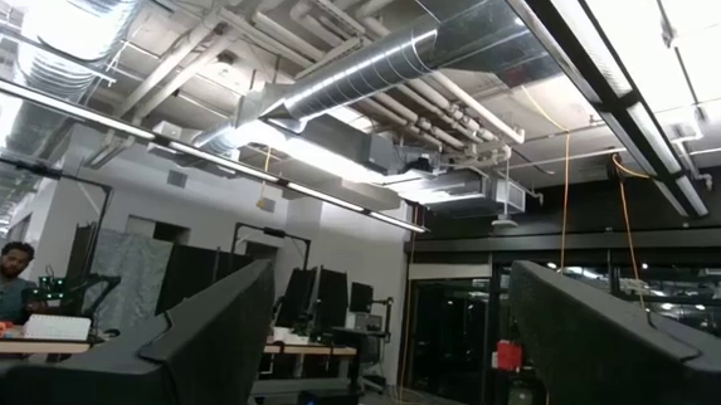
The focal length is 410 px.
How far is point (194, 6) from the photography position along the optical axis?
9.495 ft

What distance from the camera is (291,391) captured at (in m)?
3.424

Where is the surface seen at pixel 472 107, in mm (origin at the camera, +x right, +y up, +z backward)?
(935, 793, -3408)

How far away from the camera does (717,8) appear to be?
7.458ft

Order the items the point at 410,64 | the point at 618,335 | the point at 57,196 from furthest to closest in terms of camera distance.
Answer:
the point at 57,196 > the point at 410,64 > the point at 618,335

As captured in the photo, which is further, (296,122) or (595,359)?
(296,122)

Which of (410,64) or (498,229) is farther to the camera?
(498,229)

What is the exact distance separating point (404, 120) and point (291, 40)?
54.19 inches

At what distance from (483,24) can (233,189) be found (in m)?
4.398

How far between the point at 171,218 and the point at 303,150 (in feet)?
8.083

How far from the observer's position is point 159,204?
5359mm

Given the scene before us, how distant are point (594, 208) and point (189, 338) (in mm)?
5204

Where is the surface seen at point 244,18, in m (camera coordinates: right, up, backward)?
(-0.818, 1.303, -2.880)

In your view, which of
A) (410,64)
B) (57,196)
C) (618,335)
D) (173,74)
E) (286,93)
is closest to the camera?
(618,335)

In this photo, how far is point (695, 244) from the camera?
3749mm

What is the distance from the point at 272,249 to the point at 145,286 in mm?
1761

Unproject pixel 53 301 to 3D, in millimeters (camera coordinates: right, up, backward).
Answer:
(-2036, -655, -2656)

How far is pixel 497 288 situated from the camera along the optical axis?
507.2cm

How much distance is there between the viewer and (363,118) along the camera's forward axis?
411.7cm

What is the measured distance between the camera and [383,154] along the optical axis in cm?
435.7

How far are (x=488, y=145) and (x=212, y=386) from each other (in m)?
4.329

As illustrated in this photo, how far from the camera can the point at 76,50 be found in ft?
9.890

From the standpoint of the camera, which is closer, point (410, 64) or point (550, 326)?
point (550, 326)
